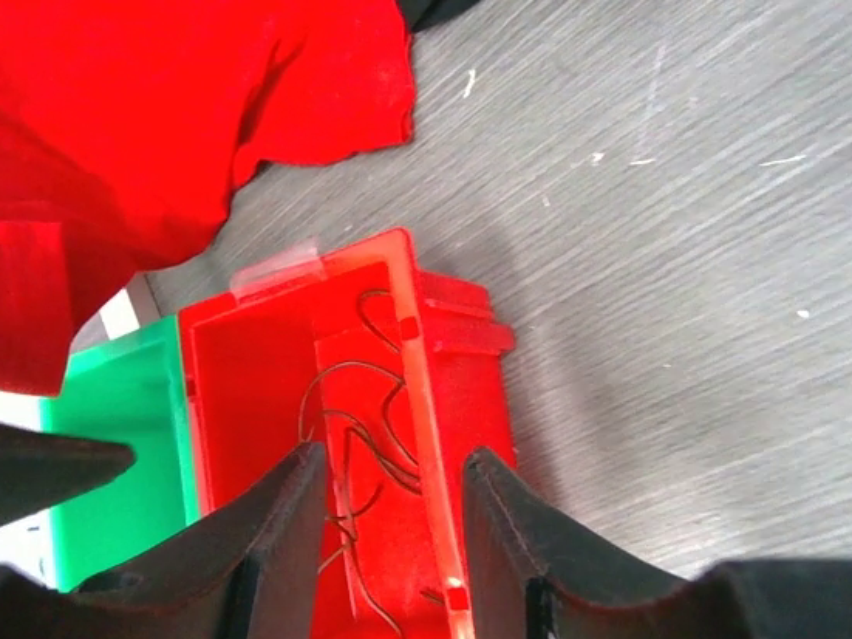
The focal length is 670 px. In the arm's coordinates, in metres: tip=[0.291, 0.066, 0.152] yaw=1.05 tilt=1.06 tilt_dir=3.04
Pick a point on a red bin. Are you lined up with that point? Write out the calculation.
Red bin: pixel (345, 355)
Spot straight below the gripper: (601, 440)
Gap right in the image ~ -0.125 m
Gap up in the image ~ 0.040 m
Image right, in the arm's axes = (cos(yaw), sin(yaw)) = (cos(1.05), sin(1.05)) = (0.498, 0.867)
Image up, in the arm's axes = (-sin(yaw), cos(yaw)) = (-0.867, 0.498)
Move = gap right * image right + gap up * image up = -0.125 * (0.498, 0.867) + 0.040 * (-0.867, 0.498) = (-0.097, -0.088) m
Goal = tip + move = (0.291, 0.066) + (-0.097, -0.088) = (0.194, -0.022) m
Distance to move = sqrt((-0.097)**2 + (-0.088)**2) = 0.131 m
Lined up (within 0.02 m)? 0.131 >= 0.02, so no
